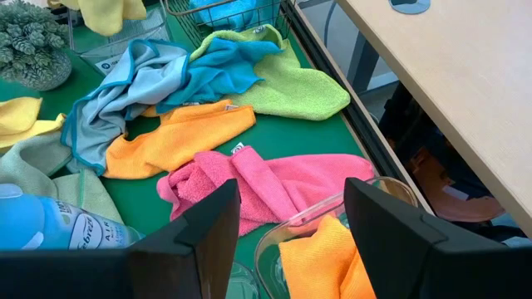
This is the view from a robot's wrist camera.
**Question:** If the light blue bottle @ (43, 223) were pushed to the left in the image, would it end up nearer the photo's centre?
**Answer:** no

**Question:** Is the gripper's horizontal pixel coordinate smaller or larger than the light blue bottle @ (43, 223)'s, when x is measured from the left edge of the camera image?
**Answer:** larger

